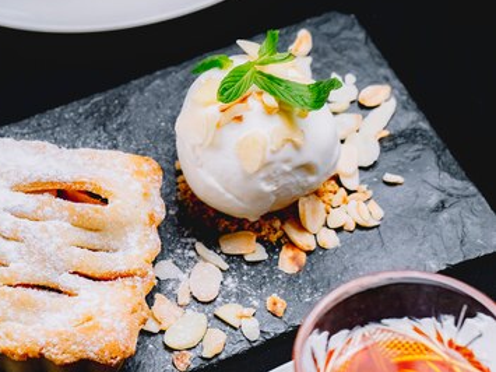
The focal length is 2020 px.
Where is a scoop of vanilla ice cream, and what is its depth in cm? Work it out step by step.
Pixel: (253, 150)
Edges: (176, 137), (337, 162)
Apparent size = √((337 - 176)² + (162 - 137)²) = 163 px
Real size ≈ 5.2 cm
Distance = focal length · real size / apparent size = 2020 · 5.2 / 163 = 64.4 cm
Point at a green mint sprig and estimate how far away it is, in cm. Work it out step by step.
Pixel: (267, 80)
Edges: (197, 63), (337, 88)
Apparent size = √((337 - 197)² + (88 - 63)²) = 142 px
Real size ≈ 4.5 cm
Distance = focal length · real size / apparent size = 2020 · 4.5 / 142 = 64.0 cm
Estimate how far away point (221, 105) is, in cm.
65.0
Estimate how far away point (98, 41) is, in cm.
72.8
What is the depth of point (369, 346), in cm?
56.7
